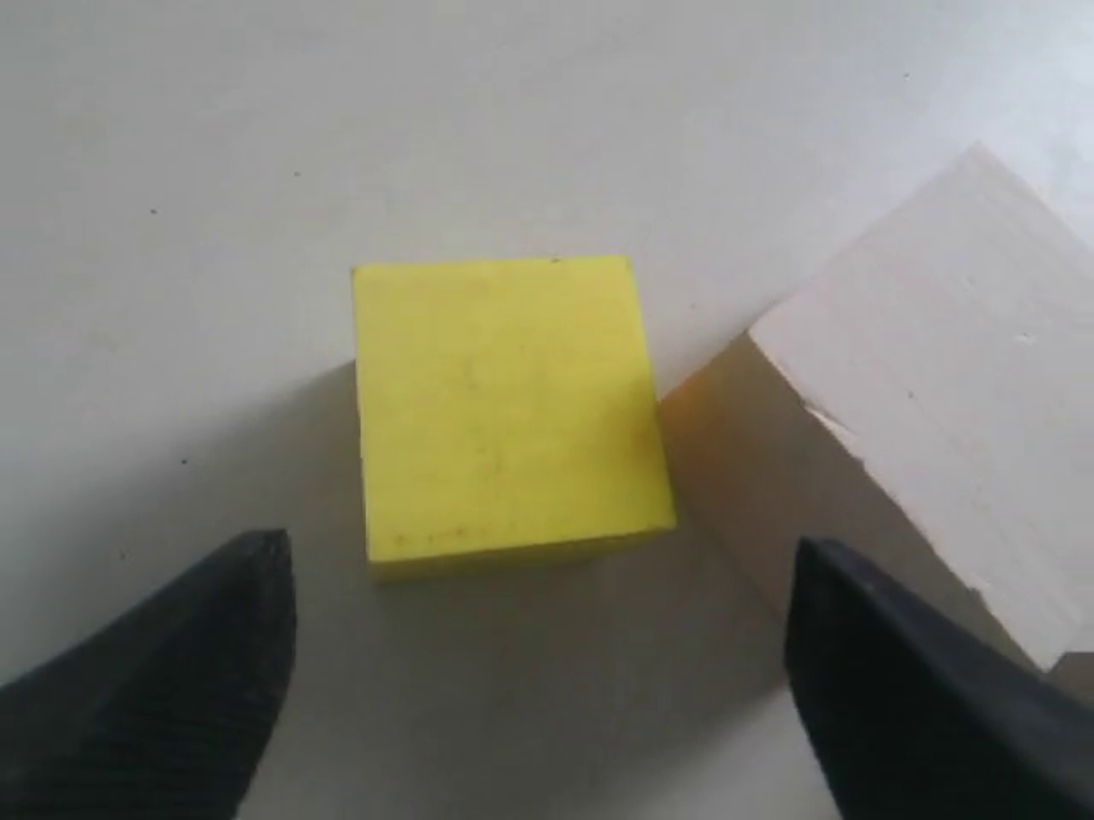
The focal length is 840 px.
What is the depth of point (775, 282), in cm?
26.0
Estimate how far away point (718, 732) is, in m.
0.21
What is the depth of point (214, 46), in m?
0.25
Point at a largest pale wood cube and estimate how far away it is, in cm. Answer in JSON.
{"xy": [901, 414], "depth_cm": 16.2}
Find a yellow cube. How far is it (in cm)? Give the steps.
Position in the image: (510, 436)
Endpoints: (362, 422), (653, 390)
Apparent span = sqrt((653 - 362)^2 + (422 - 390)^2) = 293 px
Actual span: about 5.9 cm
Depth = focal length * actual span / apparent span = 840 * 5.9 / 293 = 16.9 cm
